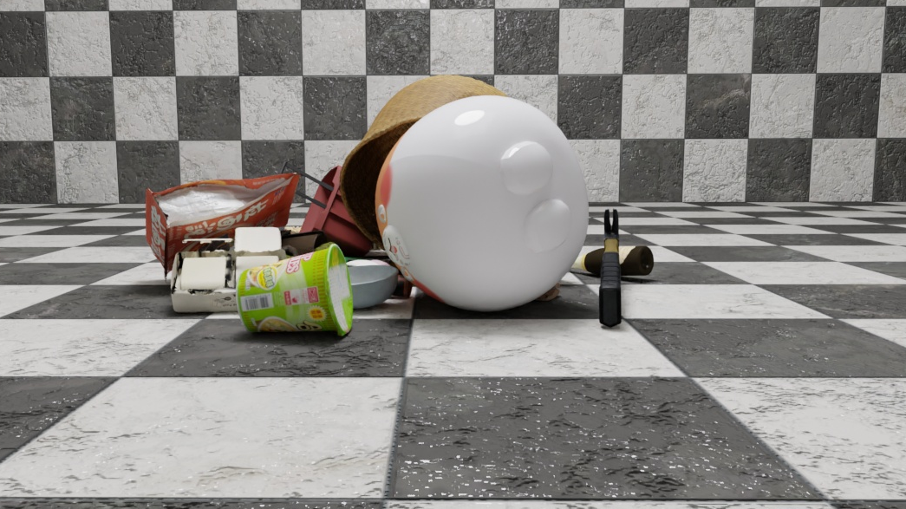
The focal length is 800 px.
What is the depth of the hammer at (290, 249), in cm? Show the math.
Edges: (190, 240), (408, 296)
Actual span across the line of sight ≈ 31.3 cm
Span in the image = √((408 − 190)² + (296 − 240)²) = 225 px
Distance from the camera = focal length × actual span / span in the image = 800 × 31.3 / 225 = 111.3 cm
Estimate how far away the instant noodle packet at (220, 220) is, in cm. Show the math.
Edges: (145, 234), (291, 207)
Actual span across the line of sight ≈ 22.4 cm
Span in the image = √((291 − 145)² + (234 − 207)²) = 148 px
Distance from the camera = focal length × actual span / span in the image = 800 × 22.4 / 148 = 121.1 cm
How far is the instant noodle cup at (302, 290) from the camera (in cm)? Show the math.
Edges: (237, 290), (351, 290)
Actual span across the line of sight ≈ 12.5 cm
Span in the image = 351 − 237 = 114 px
Distance from the camera = focal length × actual span / span in the image = 800 × 12.5 / 114 = 87.7 cm
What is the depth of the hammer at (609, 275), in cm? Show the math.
Edges: (611, 210), (610, 327)
Actual span across the line of sight ≈ 15.2 cm
Span in the image = √((611 − 610)² + (327 − 210)²) = 117 px
Distance from the camera = focal length × actual span / span in the image = 800 × 15.2 / 117 = 103.9 cm
